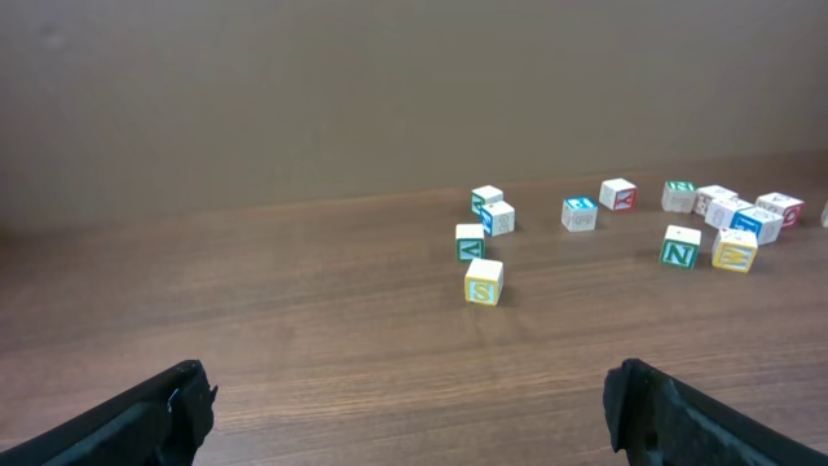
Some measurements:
Question: Hey, how would you shift the cream cube at column 484, row 276 so it ends up where the yellow cube at column 734, row 245 is? Use the camera's left/right, up/down and forward/back. No need to be exact.
Answer: right: 241 millimetres, up: 27 millimetres, forward: 16 millimetres

Question: In terms of width, is the cream cube at column 484, row 276 smaller than 73 millimetres?
Answer: yep

